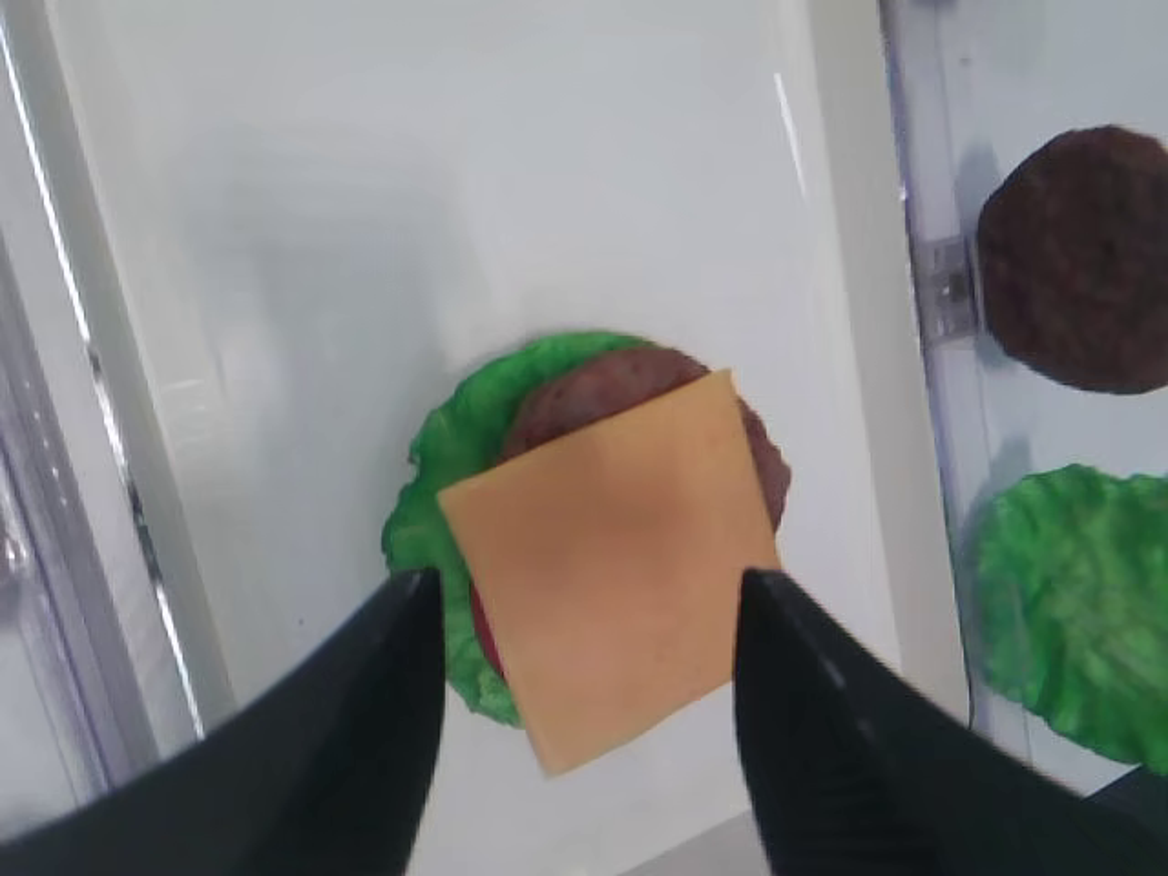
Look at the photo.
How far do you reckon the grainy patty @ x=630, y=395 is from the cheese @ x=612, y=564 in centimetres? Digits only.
4.7
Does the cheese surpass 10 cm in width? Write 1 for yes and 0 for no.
0
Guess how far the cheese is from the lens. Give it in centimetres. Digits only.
22.8
